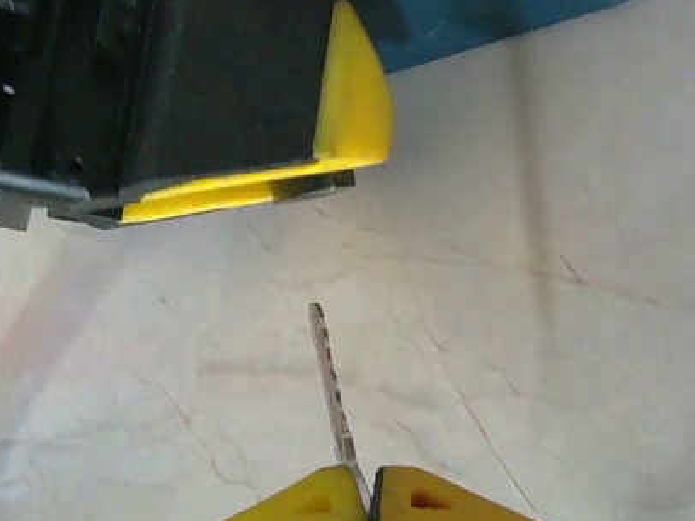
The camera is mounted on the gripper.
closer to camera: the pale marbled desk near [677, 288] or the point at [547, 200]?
pale marbled desk near [677, 288]
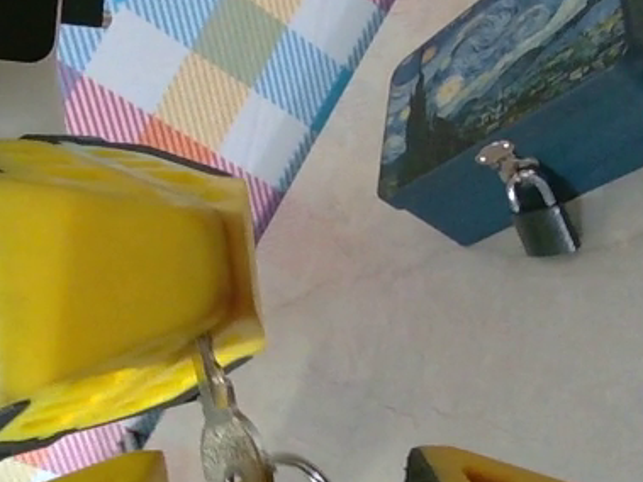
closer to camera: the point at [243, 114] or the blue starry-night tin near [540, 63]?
blue starry-night tin near [540, 63]
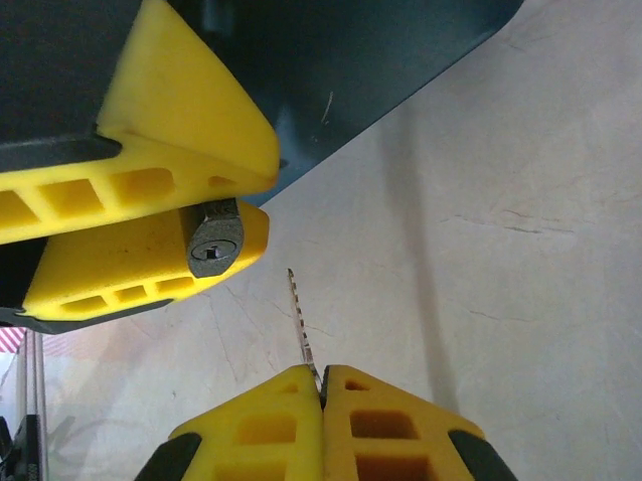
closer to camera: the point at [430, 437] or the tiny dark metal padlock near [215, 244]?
point at [430, 437]
